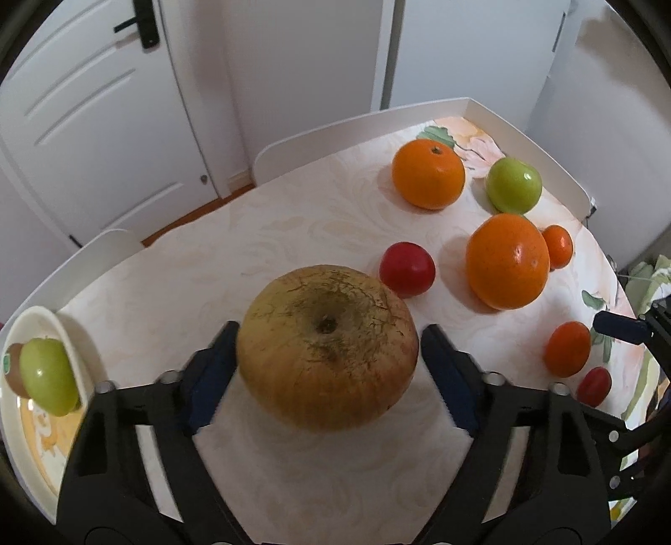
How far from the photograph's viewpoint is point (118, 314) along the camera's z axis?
0.133 meters

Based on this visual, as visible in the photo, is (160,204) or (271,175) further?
(160,204)

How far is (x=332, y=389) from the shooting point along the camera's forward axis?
0.232 feet

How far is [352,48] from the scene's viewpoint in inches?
9.59

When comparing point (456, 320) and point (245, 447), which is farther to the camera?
point (456, 320)

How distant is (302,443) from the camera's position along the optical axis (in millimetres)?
107

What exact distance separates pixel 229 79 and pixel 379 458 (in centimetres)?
109.9

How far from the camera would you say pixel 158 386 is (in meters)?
0.063

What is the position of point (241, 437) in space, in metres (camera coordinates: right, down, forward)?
(-0.049, 0.096, 0.106)

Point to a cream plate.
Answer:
[38, 419]

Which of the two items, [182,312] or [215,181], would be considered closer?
[182,312]

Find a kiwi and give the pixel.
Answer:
(13, 369)

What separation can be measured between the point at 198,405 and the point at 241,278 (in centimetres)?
9.8

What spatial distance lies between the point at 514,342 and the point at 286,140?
0.702ft

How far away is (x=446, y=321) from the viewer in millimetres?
144

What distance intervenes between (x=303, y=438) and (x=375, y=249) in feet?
0.406

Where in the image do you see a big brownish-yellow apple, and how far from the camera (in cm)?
(327, 347), 7.7 cm

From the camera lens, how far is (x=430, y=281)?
140mm

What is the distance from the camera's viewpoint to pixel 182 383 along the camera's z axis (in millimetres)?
66

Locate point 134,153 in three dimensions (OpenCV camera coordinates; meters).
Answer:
(-0.781, -0.403, 0.724)

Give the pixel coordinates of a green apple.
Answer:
(48, 375)
